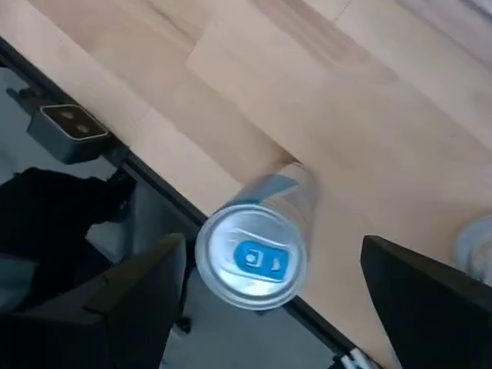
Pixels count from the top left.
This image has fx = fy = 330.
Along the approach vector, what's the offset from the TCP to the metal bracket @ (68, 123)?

~17 centimetres.

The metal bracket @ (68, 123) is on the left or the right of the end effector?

Left.

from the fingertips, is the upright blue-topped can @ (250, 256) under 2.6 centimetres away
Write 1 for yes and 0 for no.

0

